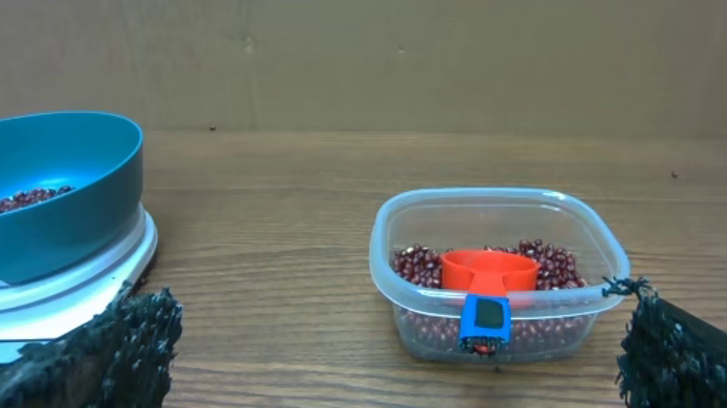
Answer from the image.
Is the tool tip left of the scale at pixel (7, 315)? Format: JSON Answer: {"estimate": false}
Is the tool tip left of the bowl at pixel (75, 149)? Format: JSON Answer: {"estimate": false}
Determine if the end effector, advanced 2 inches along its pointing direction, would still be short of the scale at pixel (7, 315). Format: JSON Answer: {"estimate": true}
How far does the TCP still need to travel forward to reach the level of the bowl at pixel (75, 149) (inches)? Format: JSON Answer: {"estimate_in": 11.4}
